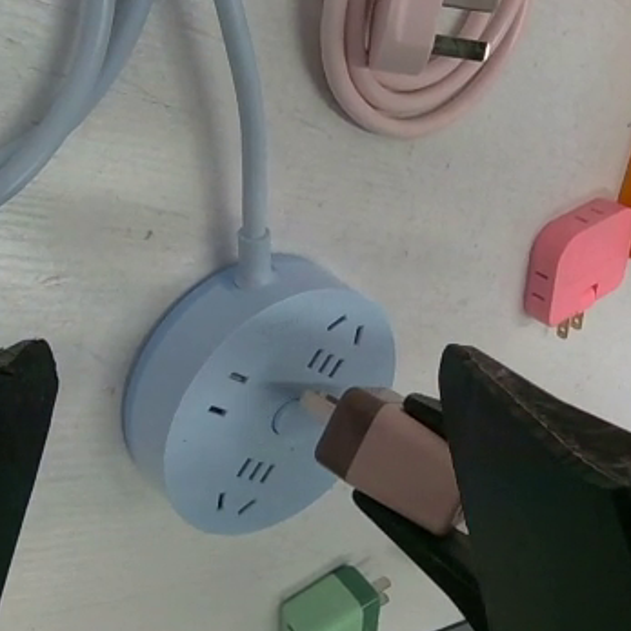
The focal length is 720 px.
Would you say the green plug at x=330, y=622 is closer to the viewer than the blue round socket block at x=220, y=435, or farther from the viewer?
Farther
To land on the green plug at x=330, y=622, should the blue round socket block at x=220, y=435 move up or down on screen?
Down
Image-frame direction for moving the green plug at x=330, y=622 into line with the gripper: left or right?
Left
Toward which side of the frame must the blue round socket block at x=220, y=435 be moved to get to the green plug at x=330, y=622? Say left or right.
Right
